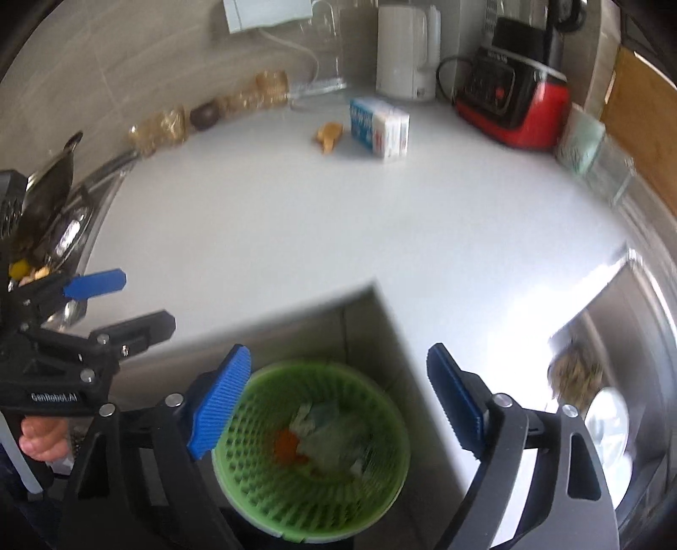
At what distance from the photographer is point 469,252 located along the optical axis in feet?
0.799

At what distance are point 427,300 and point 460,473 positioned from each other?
149 mm

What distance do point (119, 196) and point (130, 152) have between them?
0.211m

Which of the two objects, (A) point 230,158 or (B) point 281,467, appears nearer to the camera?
(A) point 230,158

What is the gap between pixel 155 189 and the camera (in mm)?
370

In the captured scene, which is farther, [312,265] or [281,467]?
[281,467]

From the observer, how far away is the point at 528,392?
0.530ft

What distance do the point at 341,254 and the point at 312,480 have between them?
50.0 cm

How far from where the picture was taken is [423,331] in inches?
7.99

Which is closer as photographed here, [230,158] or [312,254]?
[312,254]

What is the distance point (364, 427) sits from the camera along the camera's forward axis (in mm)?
456

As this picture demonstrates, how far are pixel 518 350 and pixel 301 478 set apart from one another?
0.510 metres

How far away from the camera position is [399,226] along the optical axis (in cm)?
26.7

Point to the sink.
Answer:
(609, 381)

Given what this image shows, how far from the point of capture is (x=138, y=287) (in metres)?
0.249

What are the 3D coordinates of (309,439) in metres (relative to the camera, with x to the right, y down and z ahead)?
(-0.058, 0.327, 0.459)

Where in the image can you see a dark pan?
[47,191]

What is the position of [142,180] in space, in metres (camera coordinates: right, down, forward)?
(-0.407, -0.206, 0.404)

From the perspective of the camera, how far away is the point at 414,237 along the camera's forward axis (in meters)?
0.258
